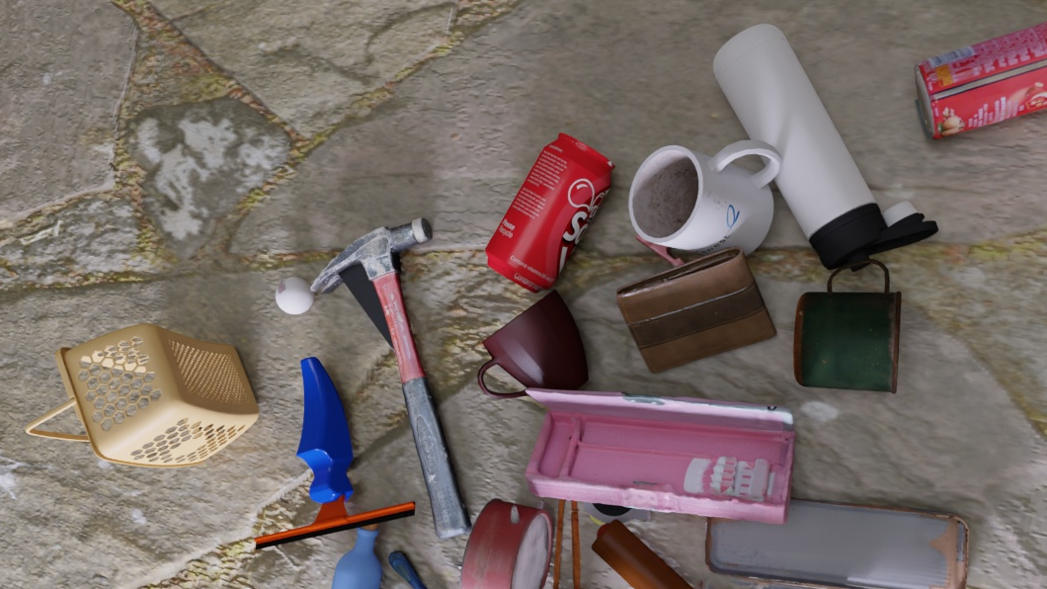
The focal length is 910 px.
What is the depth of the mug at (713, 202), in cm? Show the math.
Opposite edges: (628, 202), (774, 202)
True size across the line of sight ≈ 12.6 cm
Size in pixels = 774 - 628 = 146 px
Depth = focal length · true size / size in pixels = 910 · 12.6 / 146 = 78.5 cm
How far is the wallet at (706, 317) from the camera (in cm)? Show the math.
Opposite edges: (632, 337), (758, 289)
True size across the line of sight ≈ 12.1 cm
Size in pixels = √((758 - 632)² + (337 - 289)²) = 135 px
Depth = focal length · true size / size in pixels = 910 · 12.1 / 135 = 81.6 cm
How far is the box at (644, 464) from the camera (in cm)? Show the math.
Opposite edges: (536, 442), (793, 467)
True size across the line of sight ≈ 22.5 cm
Size in pixels = √((793 - 536)² + (467 - 442)²) = 258 px
Depth = focal length · true size / size in pixels = 910 · 22.5 / 258 = 79.4 cm
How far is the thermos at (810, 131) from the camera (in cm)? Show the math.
Opposite edges: (726, 42), (894, 249)
True size across the line of sight ≈ 23.5 cm
Size in pixels = √((894 - 726)² + (249 - 42)²) = 267 px
Depth = focal length · true size / size in pixels = 910 · 23.5 / 267 = 80.1 cm
